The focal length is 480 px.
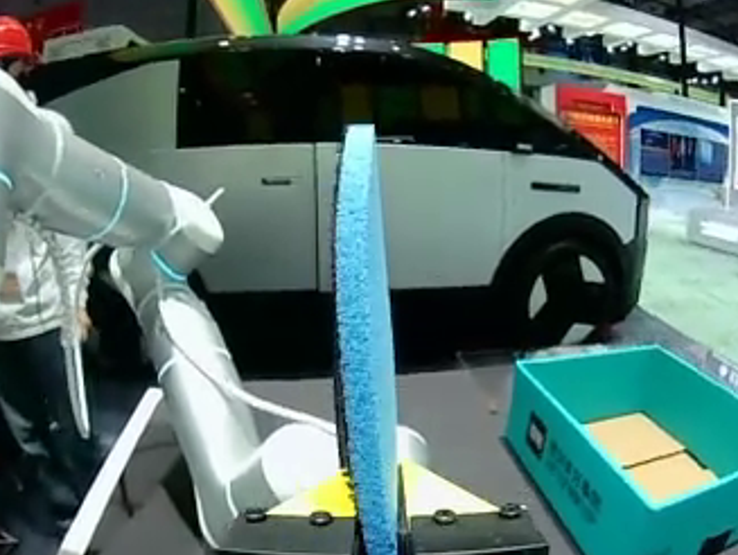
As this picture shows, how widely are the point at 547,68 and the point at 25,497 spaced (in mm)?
7485

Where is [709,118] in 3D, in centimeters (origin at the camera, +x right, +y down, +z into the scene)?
(531.4, -255.9, 582.7)

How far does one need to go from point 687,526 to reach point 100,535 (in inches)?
28.12

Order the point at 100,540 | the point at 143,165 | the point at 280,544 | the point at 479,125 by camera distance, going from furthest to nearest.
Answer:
the point at 479,125
the point at 143,165
the point at 100,540
the point at 280,544

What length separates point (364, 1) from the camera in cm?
531.7

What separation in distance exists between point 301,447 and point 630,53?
8160mm

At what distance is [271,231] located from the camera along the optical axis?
256.7 cm

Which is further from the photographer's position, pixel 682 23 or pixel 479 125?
pixel 682 23

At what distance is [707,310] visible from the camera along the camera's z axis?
365.1 centimetres

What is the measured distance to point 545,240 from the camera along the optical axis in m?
2.77

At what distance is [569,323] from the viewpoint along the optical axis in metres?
2.97

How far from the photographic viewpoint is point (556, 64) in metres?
6.23

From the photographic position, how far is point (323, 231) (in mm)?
2600

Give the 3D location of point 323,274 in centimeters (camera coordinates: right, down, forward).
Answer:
(-25.3, -2.1, 267.5)

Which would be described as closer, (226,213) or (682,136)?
(226,213)

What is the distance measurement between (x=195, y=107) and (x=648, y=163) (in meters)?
6.32

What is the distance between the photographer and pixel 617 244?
285.4 centimetres

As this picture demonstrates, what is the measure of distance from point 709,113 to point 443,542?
8270 mm

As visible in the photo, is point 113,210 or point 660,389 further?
point 660,389

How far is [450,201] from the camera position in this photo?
8.614 ft

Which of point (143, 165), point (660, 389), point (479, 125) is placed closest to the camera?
point (660, 389)

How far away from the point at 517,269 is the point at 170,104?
2239 millimetres

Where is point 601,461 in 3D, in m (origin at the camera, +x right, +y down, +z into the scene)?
(0.256, 0.202, 0.457)
